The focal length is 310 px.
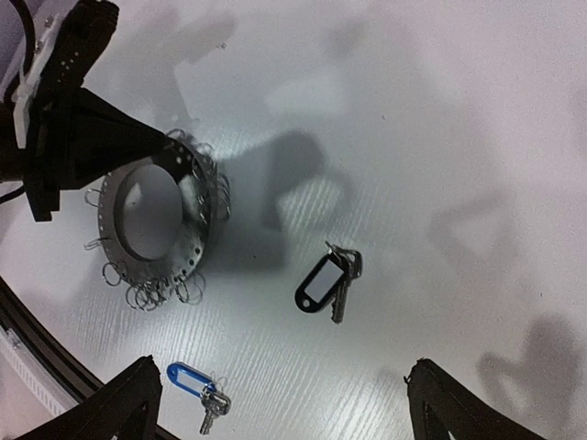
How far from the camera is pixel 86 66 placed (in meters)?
0.120

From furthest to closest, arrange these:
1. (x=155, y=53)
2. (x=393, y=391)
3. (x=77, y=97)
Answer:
(x=155, y=53), (x=393, y=391), (x=77, y=97)

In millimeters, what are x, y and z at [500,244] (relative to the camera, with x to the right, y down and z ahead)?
(148, 16, 182)

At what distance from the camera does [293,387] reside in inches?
8.38

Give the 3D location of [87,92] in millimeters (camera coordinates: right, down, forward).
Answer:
(-137, -89, 175)

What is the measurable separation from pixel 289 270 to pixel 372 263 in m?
0.059

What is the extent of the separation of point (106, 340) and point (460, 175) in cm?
35.0

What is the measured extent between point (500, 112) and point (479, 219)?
8.6 centimetres

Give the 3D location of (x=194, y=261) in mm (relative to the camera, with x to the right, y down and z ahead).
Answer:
(-72, 32, 241)

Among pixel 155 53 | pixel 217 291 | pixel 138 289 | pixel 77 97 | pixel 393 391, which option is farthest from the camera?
pixel 155 53

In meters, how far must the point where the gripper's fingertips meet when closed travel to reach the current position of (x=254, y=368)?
0.145

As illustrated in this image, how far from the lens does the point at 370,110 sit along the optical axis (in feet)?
0.716

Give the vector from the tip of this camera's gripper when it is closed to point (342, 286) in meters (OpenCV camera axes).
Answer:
(0.039, -0.007, 0.116)

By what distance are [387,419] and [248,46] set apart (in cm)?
33.1

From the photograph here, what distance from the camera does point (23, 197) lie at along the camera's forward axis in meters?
0.346

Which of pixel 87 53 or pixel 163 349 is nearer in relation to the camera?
pixel 87 53

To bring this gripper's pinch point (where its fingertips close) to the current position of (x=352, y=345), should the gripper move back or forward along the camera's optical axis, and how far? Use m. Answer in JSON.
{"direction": "forward", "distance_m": 0.111}

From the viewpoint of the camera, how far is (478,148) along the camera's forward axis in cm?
19.2

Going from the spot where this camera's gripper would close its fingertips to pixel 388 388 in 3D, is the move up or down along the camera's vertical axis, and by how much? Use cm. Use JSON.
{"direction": "down", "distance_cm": 6.7}

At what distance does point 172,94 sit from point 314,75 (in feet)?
0.452

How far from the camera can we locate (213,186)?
0.814 ft

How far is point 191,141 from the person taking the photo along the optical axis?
10.23 inches

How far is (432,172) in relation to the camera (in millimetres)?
201

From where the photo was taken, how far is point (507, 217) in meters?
0.182

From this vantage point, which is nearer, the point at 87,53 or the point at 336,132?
the point at 87,53

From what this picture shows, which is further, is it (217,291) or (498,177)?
(217,291)

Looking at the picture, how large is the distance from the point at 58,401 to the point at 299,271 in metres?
0.380
